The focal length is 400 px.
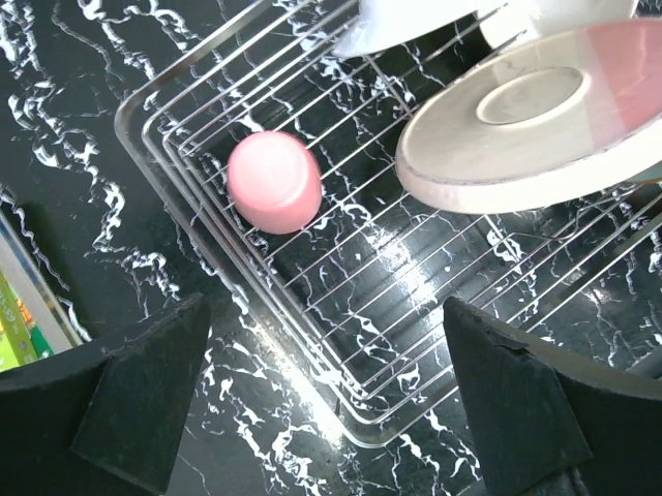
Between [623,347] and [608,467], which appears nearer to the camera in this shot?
[608,467]

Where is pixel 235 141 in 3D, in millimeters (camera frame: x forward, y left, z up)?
(393, 95, 108)

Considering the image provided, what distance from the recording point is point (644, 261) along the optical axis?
415mm

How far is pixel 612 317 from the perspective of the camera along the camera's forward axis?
0.413 meters

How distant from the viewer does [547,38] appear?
1.072ft

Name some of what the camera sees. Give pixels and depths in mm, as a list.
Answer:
- cup (274, 181): 262 mm

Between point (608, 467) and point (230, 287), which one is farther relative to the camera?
point (230, 287)

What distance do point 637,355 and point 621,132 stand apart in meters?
0.313

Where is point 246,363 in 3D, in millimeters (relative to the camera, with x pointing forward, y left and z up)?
(394, 84, -109)

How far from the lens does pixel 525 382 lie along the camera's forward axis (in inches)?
3.49

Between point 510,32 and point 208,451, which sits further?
point 208,451

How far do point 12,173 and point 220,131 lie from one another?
202 mm

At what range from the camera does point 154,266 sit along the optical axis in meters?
0.390

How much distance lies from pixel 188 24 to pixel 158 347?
390mm

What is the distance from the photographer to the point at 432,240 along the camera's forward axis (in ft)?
1.323

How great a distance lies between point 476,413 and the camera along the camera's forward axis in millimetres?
117

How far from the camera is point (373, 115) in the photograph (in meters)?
0.400

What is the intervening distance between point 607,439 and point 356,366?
348 millimetres
